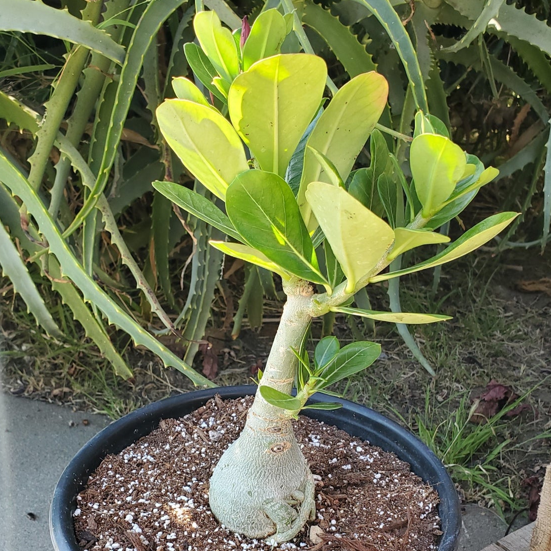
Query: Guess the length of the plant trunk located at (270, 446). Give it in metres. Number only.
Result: 0.187
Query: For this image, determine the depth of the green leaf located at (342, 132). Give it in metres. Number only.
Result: 0.636
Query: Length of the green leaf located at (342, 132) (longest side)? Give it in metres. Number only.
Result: 0.096
